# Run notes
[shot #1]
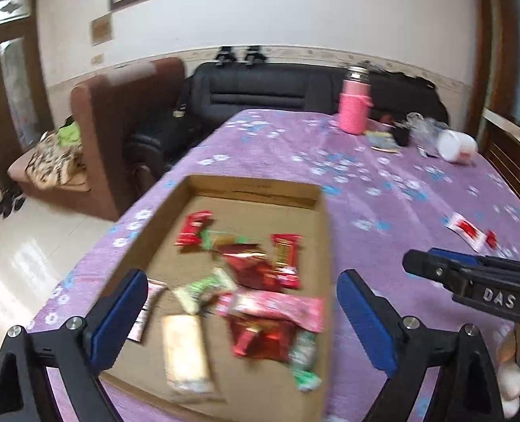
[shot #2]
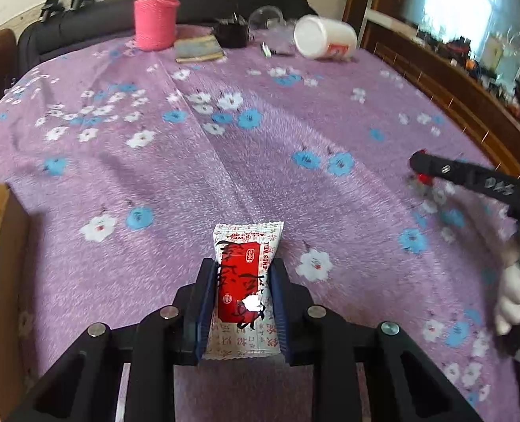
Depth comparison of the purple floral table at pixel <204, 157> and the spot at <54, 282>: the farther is the purple floral table at pixel <204, 157>.
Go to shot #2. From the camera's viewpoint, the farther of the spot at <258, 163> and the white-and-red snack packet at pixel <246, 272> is the spot at <258, 163>.
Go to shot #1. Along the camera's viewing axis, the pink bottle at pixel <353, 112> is 59 centimeters out.
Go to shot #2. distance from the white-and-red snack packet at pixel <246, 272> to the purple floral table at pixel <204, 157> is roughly 12 centimeters
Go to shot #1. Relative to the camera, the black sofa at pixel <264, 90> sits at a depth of 144 centimeters.
